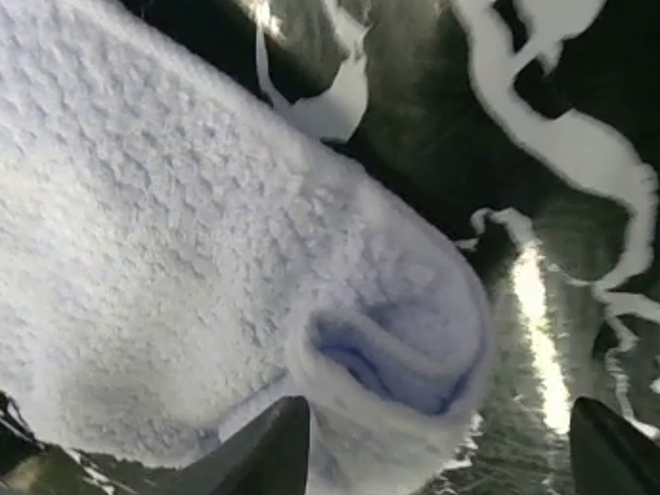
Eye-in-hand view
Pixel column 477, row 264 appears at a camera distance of 13.8cm.
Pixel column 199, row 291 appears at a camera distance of 15.7cm.
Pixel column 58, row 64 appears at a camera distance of 13.4cm.
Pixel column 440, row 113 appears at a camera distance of 11.9cm.
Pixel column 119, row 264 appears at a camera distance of 15.8cm.
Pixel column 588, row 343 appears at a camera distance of 14.0cm.
